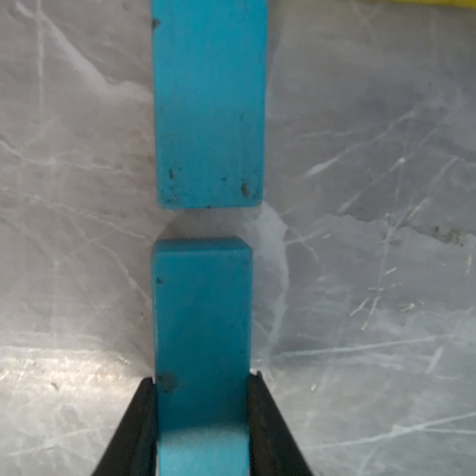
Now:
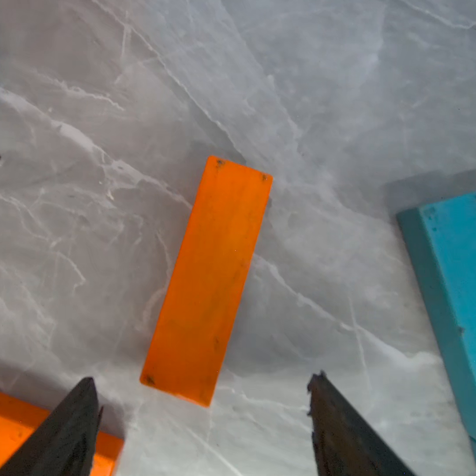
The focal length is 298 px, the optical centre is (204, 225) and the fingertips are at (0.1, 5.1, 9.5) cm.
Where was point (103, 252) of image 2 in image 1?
out of view
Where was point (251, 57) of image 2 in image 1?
out of view
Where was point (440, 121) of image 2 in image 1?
out of view
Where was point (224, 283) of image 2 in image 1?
out of view
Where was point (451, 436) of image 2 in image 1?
[141, 199]
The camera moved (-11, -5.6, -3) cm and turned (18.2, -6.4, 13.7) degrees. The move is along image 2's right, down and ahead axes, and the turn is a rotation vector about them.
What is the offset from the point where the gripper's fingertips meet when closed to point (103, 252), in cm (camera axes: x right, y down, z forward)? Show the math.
Same point in image 1: out of view, so can't triangulate
Depth by eye ≈ 13.4 cm
Right of the camera = (x - centre x) * depth / focal length = (103 - 204) * 13.4 / 298 = -4.5 cm
Down from the camera = (y - centre y) * depth / focal length = (252 - 225) * 13.4 / 298 = 1.2 cm
From the fingertips = (right, down, depth) - fingertips = (-4.5, 1.2, 13.4) - (0.1, 5.1, 9.5) = (-4.6, -3.9, 3.9) cm
Between the fingers? no
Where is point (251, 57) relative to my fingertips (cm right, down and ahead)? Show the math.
Same point in image 1: out of view, so can't triangulate
Depth by eye ≈ 14.6 cm
Right of the camera ≈ 2.3 cm
Down from the camera ≈ -7.7 cm
From the fingertips = (right, down, depth) - fingertips = (2.3, -7.7, 14.6) - (0.1, 5.1, 9.5) = (2.2, -12.8, 5.1) cm
Between the fingers? no
